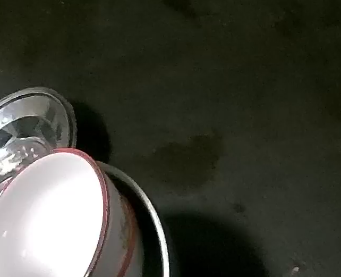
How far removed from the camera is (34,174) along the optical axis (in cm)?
17.0

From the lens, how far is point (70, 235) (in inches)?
5.74

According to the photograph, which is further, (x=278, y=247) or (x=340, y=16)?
(x=340, y=16)

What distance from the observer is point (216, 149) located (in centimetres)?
25.9

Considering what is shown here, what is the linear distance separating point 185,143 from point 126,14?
190 millimetres

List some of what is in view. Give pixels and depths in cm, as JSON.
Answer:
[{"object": "bowl", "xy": [41, 238], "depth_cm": 15.4}]

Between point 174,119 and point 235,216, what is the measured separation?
0.303ft

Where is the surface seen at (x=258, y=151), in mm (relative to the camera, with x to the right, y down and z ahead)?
(55, 7, 246)

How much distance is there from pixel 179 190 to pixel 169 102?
0.253 ft

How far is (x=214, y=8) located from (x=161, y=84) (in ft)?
0.312

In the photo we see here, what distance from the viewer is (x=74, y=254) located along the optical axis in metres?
0.140

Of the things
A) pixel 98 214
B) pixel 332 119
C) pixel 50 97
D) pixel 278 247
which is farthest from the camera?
pixel 50 97

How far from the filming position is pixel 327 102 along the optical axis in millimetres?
246

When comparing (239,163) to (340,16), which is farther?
(340,16)

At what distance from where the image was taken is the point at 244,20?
32.1 cm

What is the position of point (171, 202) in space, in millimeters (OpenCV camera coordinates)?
(1, 41, 250)

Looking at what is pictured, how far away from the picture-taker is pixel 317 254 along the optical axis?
0.640 feet

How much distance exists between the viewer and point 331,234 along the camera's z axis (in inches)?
7.80
